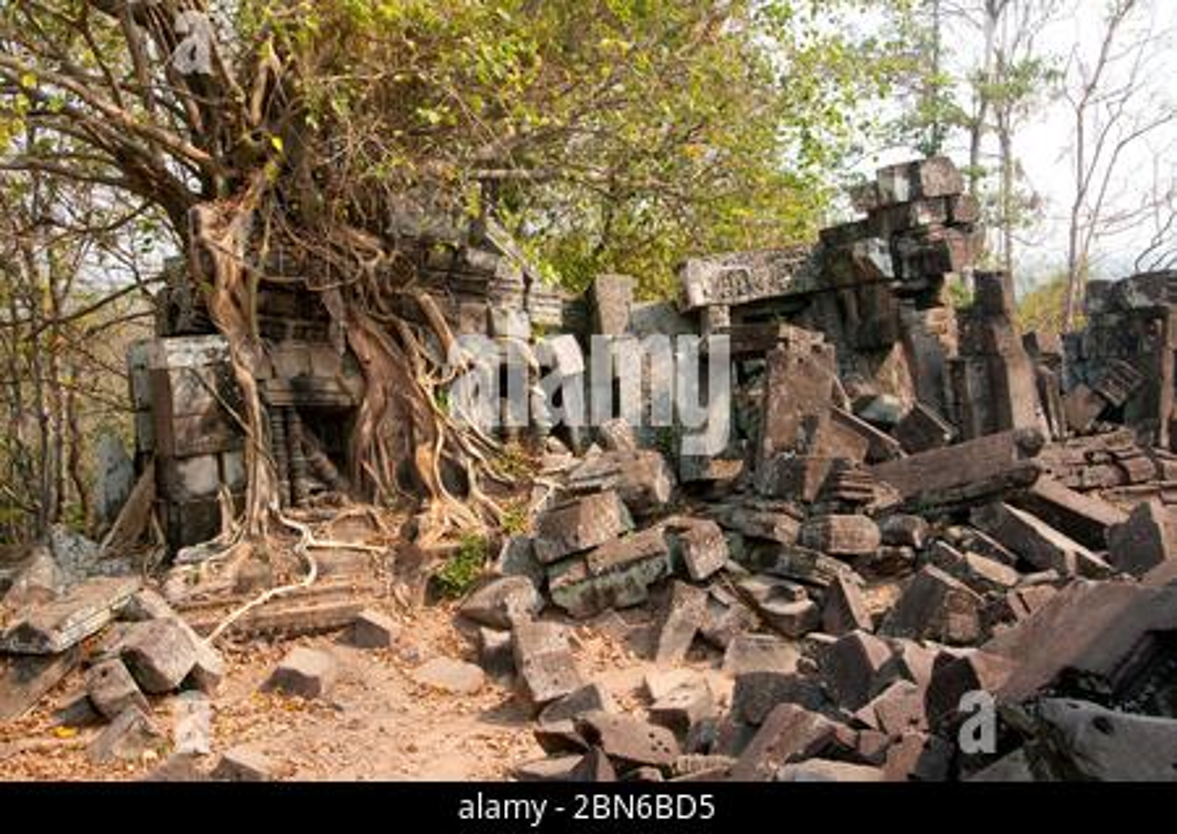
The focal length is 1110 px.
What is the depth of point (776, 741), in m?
4.020
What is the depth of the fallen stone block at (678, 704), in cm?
514.5
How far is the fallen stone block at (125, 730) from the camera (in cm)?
519.1
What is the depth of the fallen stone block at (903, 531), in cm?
697.3
